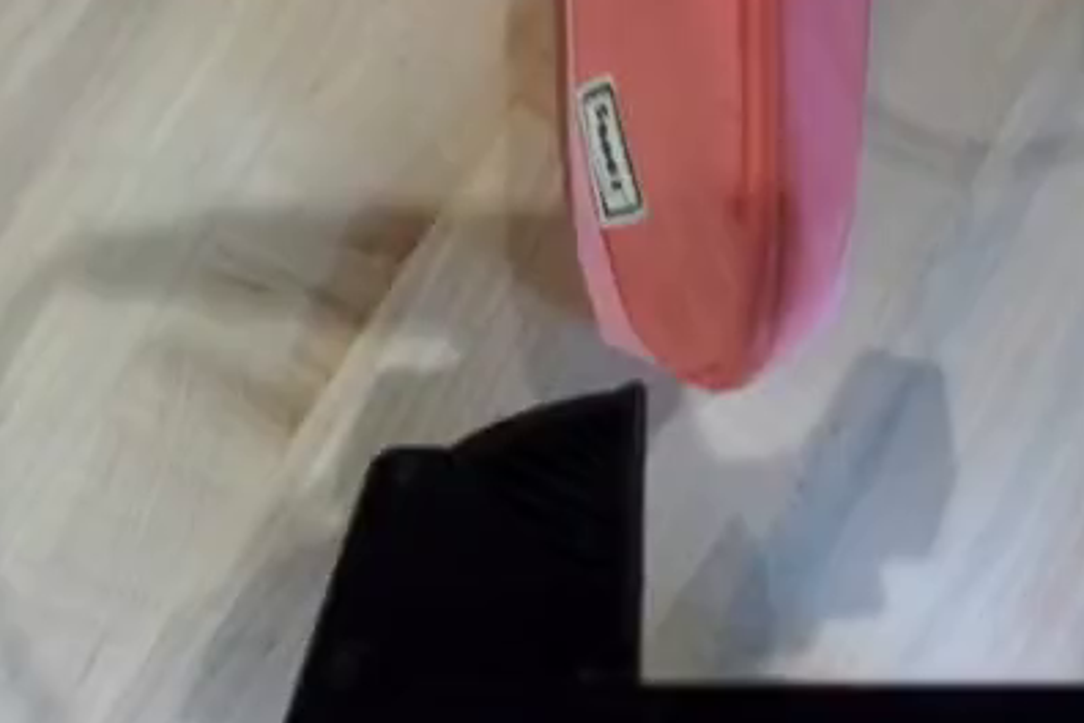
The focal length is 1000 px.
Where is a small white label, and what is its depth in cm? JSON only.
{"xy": [595, 99], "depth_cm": 26.1}
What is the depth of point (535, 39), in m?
0.29
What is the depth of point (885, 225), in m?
0.32
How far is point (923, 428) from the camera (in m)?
0.33
